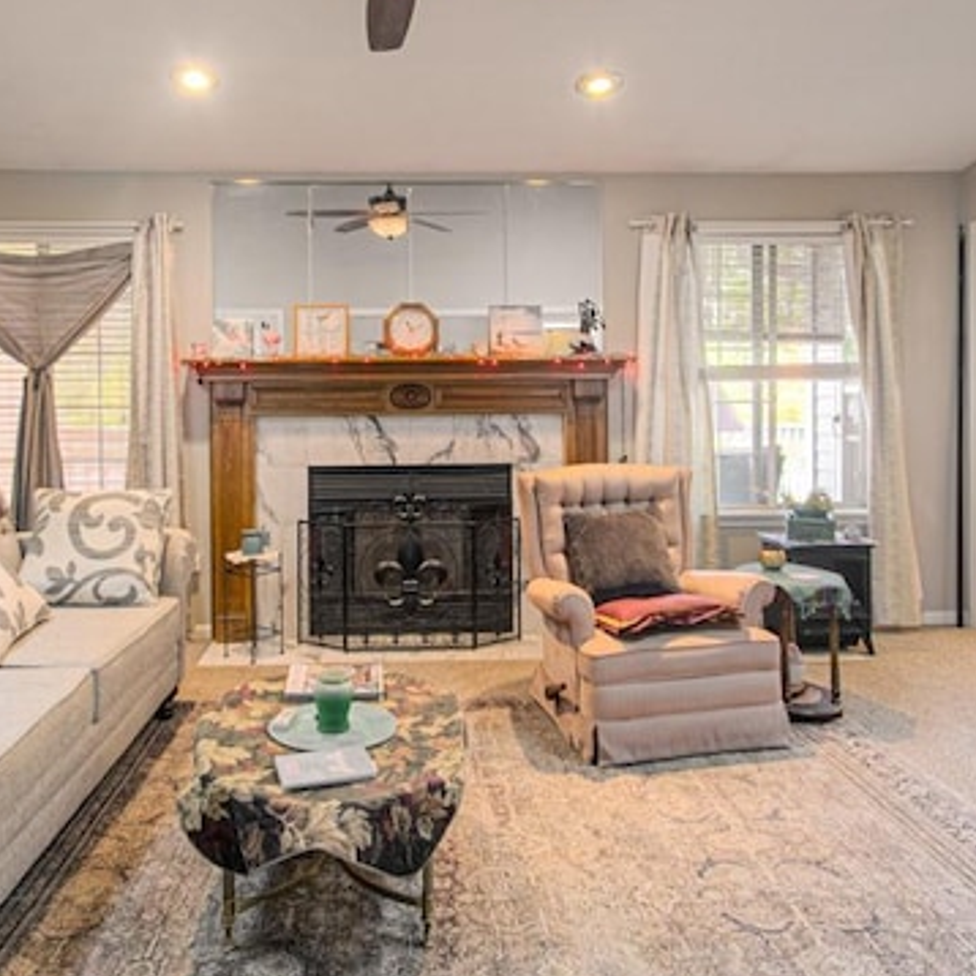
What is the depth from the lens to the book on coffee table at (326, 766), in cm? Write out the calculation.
Opposite edges: (276, 774), (375, 764)
Actual span parallel to the image plane ≈ 23.4 cm
Apparent span = √((375 − 276)² + (774 − 764)²) = 100 px
Focal length ≈ 920 px
Depth = focal length × actual span / apparent span = 920 × 23.4 / 100 = 215.3 cm
